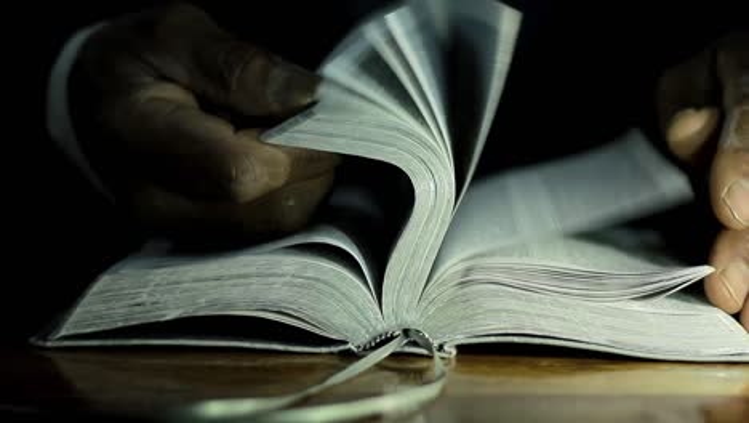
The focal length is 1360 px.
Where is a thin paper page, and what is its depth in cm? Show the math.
Position in the image: (564, 197)
Edge pixels: (448, 233), (676, 169)
Size in pixels = sqrt((676 - 448)^2 + (233 - 169)^2) = 237 px
Real size: about 10.5 cm
Distance = focal length * real size / size in pixels = 1360 * 10.5 / 237 = 60.3 cm
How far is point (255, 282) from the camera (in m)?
0.541
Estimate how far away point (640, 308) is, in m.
0.548
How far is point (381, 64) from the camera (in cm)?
53.3
